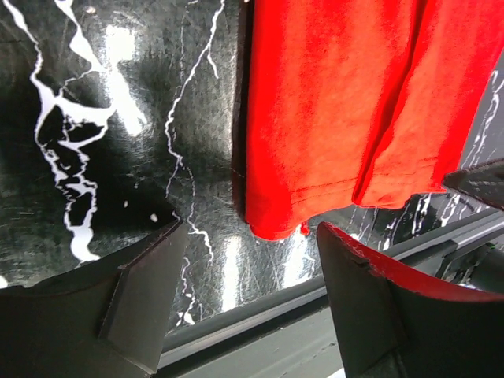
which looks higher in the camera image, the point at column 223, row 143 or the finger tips the point at column 223, row 143
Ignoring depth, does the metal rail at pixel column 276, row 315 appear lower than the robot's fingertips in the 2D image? yes
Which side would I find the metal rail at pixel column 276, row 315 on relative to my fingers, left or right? right
